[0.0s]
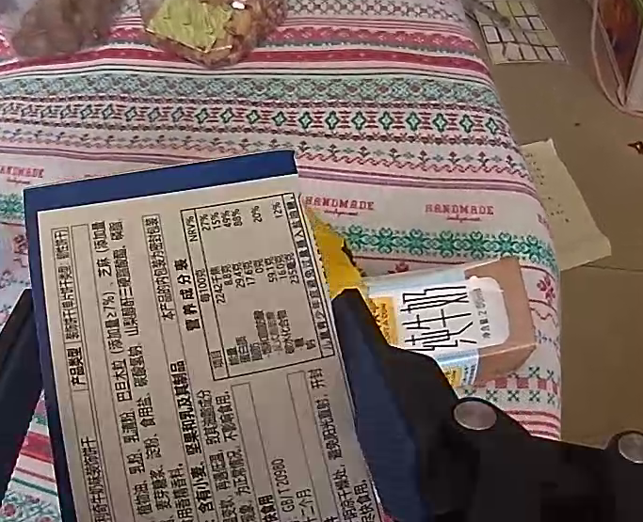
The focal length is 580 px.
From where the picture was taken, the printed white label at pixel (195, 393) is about 9.9 cm away.
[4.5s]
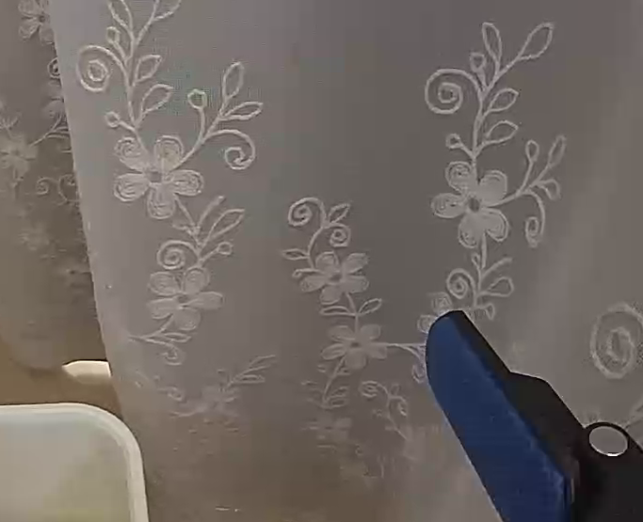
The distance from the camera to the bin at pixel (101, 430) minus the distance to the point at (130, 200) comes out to 7.3 cm.
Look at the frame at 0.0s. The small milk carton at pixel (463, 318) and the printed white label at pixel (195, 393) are 17.9 cm apart.
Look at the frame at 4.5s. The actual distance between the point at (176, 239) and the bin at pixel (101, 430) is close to 14.0 cm.
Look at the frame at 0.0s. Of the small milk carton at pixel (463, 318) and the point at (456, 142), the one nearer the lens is the small milk carton at pixel (463, 318).
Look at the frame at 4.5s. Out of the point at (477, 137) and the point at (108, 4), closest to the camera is the point at (108, 4).
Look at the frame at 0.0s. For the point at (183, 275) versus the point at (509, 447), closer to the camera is the point at (509, 447).
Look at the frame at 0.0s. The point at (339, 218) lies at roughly 33.3 cm from the camera.
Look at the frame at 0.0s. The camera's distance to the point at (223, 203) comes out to 11.2 cm.
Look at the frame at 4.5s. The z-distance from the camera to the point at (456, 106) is 22.1 cm.
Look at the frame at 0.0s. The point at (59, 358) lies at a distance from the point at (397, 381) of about 5.8 cm.
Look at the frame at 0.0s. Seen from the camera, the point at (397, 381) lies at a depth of 9.3 cm.
